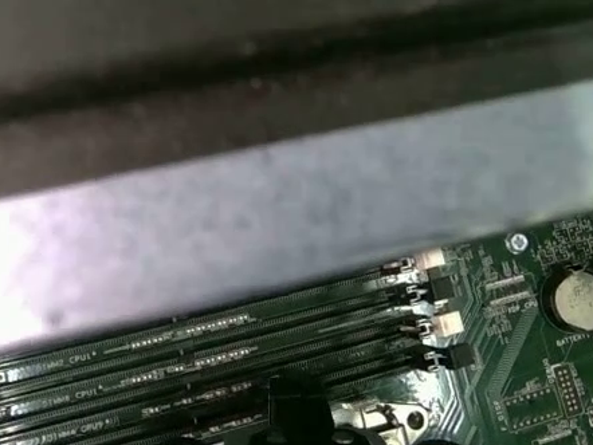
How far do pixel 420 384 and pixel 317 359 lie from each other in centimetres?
3.5

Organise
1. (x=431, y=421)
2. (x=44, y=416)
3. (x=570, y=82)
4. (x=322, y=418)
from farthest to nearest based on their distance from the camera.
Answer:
(x=431, y=421)
(x=44, y=416)
(x=322, y=418)
(x=570, y=82)

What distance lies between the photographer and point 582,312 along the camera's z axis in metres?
0.185

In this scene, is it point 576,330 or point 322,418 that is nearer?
point 322,418

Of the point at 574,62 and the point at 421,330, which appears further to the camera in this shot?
the point at 421,330

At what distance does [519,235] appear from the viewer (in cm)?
18.9

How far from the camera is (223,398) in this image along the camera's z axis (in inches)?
6.48

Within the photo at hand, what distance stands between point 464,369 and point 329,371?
0.046m

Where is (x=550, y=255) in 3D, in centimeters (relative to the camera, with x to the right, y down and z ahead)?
(8.9, 1.1, 19.3)

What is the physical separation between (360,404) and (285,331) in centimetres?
3.3

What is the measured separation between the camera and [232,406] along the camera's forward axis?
0.541 ft

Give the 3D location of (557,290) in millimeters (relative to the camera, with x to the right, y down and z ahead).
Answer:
(87, 23, 185)

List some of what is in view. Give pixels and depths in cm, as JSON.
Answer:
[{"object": "coin battery", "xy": [577, 296], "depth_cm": 18.5}]

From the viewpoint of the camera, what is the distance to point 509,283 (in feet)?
0.617

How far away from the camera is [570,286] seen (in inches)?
7.31

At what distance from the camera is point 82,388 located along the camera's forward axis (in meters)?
0.158

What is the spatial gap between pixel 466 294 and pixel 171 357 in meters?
0.099

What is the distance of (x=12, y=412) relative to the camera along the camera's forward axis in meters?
0.152
